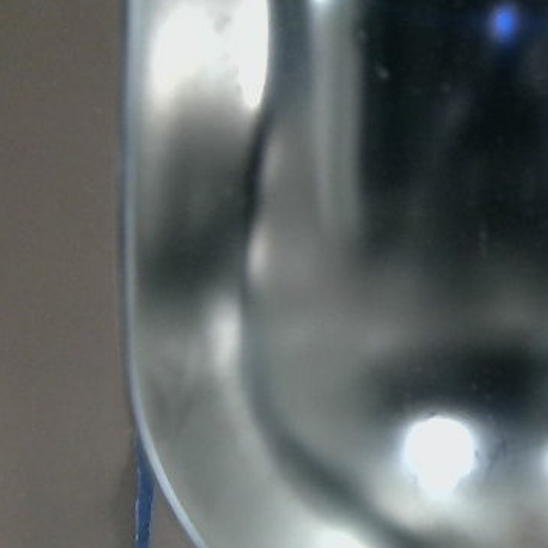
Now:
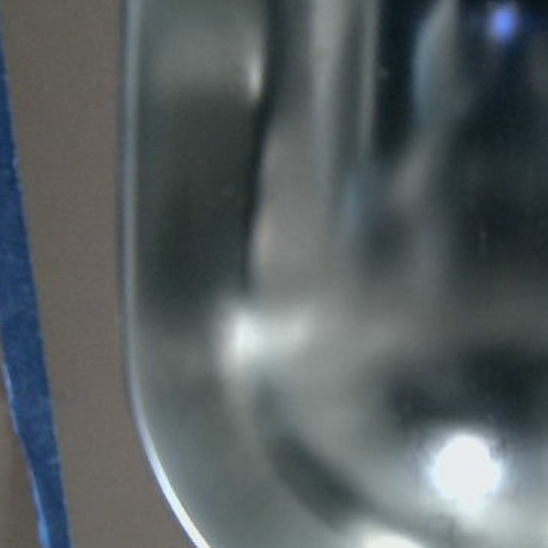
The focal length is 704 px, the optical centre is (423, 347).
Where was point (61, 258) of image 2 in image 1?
hidden
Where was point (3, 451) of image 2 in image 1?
[122, 454]
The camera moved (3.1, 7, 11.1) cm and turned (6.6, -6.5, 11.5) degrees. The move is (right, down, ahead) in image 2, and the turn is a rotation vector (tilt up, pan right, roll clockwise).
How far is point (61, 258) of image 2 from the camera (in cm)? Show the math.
Same point in image 1: hidden, so can't triangulate
Depth ≈ 16.5 cm
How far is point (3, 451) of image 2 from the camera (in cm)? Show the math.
Same point in image 1: (122, 454)
Lens distortion: small
With the camera's turn undone = (122, 454) rotated by (-6.6, 6.5, -11.5) degrees = (240, 582)
Disparity in x = 240 − 3 = 237 px
Pixels from centre = 240 − 423 = -183 px
Depth = (focal length × move right − pixels from centre × move ahead) ÷ disparity = (704 × 3.1 − (-183) × 11.1) ÷ 237 = (2182.4 − (-2031.3)) ÷ 237 = 4213.7 ÷ 237 = 17.8 cm
